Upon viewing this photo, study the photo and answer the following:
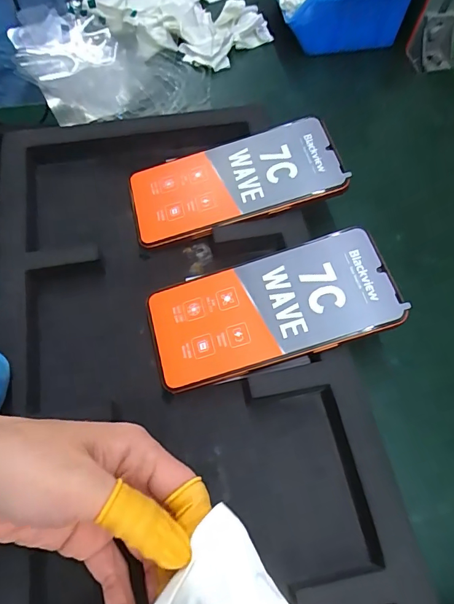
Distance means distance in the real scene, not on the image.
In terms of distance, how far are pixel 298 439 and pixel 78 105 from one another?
0.350 meters

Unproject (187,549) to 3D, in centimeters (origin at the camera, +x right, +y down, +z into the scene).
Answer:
(-1.7, 10.7, 18.2)

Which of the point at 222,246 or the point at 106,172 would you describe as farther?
the point at 106,172

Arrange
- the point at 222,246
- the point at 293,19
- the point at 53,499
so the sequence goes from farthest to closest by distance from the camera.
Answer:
1. the point at 293,19
2. the point at 222,246
3. the point at 53,499

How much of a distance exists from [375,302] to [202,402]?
0.426 feet

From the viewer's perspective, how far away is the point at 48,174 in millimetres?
347

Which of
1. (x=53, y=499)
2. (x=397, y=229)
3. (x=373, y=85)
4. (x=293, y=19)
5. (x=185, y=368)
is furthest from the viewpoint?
(x=373, y=85)

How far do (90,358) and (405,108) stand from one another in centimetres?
37.8

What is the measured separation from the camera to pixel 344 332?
0.875 ft

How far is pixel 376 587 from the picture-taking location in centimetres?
22.0

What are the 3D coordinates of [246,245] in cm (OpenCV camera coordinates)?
(1.4, -4.3, 31.6)

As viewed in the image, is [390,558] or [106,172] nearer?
[390,558]

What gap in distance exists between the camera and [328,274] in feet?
0.928

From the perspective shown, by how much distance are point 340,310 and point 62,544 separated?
204 mm

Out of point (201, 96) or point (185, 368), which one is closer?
point (185, 368)

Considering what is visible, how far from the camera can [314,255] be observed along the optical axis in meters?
0.289

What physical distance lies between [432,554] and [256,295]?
0.625 ft

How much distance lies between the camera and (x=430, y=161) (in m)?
0.375

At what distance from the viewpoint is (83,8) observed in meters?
0.422

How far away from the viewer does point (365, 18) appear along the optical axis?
1.312 ft

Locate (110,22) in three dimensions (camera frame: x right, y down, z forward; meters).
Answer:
(-0.122, -0.292, 0.432)

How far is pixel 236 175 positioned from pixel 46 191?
0.517ft

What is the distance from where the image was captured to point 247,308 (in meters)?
0.285
